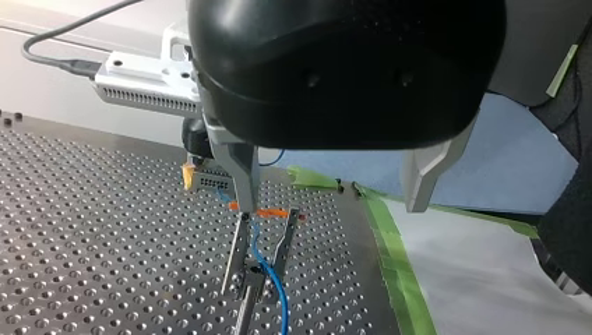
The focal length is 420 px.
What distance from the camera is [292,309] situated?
1.318ft

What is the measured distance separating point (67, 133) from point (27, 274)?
331 mm

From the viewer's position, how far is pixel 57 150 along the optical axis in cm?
57.6

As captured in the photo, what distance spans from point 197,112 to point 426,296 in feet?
1.08

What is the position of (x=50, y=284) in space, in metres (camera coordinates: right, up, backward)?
(-0.209, -0.087, -0.356)

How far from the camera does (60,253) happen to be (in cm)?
39.4

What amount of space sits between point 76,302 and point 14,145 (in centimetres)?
32.0

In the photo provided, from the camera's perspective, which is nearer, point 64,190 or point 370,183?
point 64,190

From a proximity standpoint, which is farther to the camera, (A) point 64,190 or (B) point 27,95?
(B) point 27,95

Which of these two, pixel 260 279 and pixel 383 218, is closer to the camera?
pixel 260 279

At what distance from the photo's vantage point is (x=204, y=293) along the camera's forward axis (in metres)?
0.39

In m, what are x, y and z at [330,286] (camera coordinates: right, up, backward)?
(0.031, -0.113, -0.451)

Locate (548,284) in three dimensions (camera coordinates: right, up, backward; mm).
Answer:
(358, -150, -616)

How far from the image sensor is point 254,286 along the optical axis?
0.786ft

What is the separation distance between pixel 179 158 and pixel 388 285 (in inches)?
14.29

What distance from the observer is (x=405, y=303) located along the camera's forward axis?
0.45 m

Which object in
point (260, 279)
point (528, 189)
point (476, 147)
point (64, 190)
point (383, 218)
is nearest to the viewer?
point (260, 279)

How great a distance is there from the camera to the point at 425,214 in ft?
2.29

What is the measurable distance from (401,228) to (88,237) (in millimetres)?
409

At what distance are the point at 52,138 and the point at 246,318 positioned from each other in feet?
1.62

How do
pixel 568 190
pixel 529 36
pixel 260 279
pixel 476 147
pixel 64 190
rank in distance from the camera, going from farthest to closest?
pixel 529 36 > pixel 476 147 > pixel 568 190 > pixel 64 190 > pixel 260 279

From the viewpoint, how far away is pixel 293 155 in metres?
0.75

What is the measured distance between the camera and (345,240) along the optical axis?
542mm
